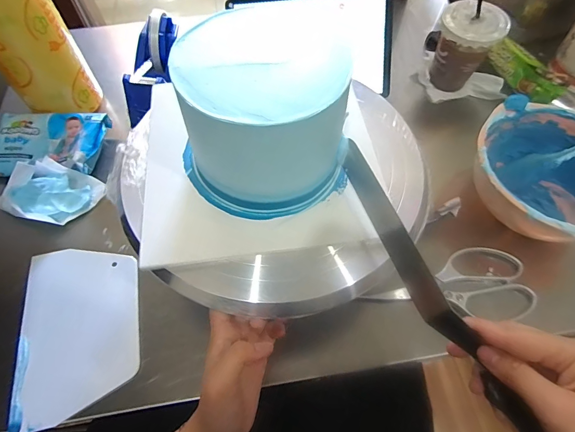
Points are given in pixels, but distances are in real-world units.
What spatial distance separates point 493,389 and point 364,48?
1.521 feet

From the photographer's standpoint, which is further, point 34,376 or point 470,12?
point 470,12

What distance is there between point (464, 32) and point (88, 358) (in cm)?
62.3

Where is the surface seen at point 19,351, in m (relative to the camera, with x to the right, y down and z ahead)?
(-0.286, 0.144, 0.362)

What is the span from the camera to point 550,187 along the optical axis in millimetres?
483

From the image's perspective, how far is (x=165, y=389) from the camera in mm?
357

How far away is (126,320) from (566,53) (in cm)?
74.5

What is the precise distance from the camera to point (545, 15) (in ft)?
1.916

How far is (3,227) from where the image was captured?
17.05 inches

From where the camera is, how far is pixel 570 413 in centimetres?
17.4

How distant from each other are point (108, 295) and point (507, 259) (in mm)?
470

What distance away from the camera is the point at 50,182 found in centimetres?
43.9

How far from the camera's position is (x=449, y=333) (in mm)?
236

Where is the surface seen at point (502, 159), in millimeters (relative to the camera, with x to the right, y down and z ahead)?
(300, -79, 487)

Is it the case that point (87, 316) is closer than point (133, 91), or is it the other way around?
point (87, 316)

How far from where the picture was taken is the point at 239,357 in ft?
0.783

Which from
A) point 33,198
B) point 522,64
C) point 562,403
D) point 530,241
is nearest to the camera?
point 562,403

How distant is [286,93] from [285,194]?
3.66 inches

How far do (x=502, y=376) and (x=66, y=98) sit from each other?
607 mm

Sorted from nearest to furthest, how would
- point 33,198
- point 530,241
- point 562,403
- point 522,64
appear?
point 562,403 → point 33,198 → point 530,241 → point 522,64

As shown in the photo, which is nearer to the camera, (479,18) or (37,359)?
(37,359)

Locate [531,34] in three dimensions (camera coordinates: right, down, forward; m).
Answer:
(0.417, -0.310, 0.599)

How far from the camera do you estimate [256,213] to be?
29.7 centimetres
